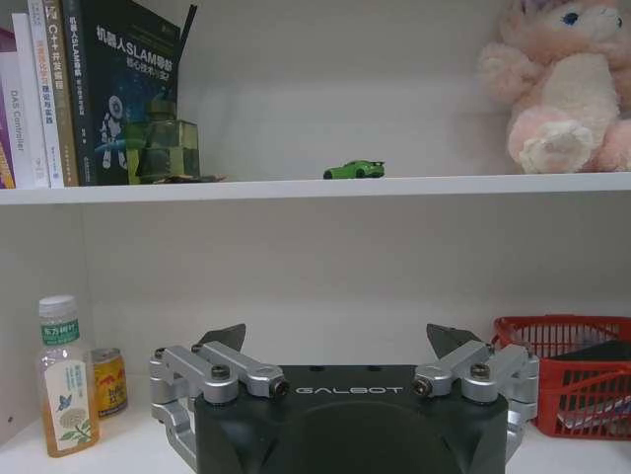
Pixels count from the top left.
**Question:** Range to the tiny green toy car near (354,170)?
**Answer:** Roughly 476 millimetres.

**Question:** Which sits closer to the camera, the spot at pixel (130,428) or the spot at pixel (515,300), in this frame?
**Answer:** The spot at pixel (130,428).

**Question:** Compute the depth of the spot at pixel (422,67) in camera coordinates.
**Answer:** Roughly 609 millimetres.

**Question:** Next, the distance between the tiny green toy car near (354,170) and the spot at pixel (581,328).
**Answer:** Roughly 483 millimetres.

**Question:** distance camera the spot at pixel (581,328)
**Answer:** Roughly 638 millimetres.

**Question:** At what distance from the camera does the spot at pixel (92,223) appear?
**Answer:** Roughly 686 millimetres.

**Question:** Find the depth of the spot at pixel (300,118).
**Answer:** Roughly 635 millimetres.

